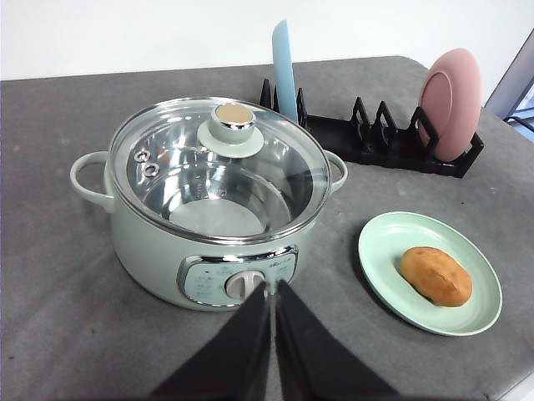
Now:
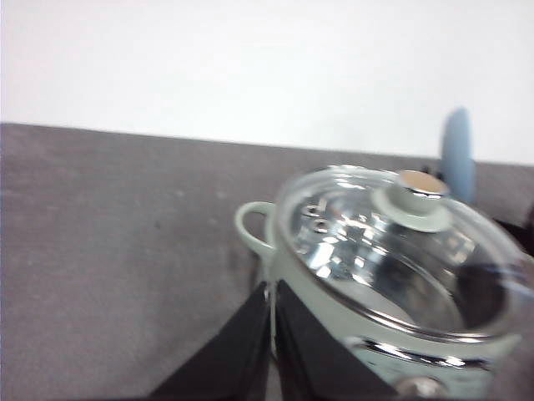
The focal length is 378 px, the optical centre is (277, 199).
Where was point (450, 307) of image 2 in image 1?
[282, 202]
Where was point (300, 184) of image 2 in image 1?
[131, 127]
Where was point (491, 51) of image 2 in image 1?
out of view
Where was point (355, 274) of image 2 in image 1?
[206, 192]
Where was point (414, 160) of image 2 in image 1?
[260, 67]
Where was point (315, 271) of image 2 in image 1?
[149, 211]
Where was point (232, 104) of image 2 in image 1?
[51, 33]
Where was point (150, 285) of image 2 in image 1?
[5, 251]
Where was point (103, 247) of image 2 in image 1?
out of view
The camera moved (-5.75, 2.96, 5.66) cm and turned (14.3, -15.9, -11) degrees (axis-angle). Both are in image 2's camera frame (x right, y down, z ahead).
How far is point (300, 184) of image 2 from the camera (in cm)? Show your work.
Same point in image 1: (131, 127)
Lens distortion: small
With the camera's turn undone = (131, 127) rotated by (-14.3, 15.9, 11) degrees = (250, 209)
Disparity in x = 250 - 300 = -50 px
Pixels from centre = 250 - 277 = -27 px
Depth = (focal length * move right - pixels from centre * move ahead) / disparity = (378 * (-5.75) - (-27) * 5.66) / (-50) = (-2173.5 - (-152.82)) / (-50) = -2020.68 / (-50) = 40.4 cm
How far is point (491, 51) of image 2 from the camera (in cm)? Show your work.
Same point in image 1: out of view, so can't triangulate
Depth by eye ≈ 80.0 cm
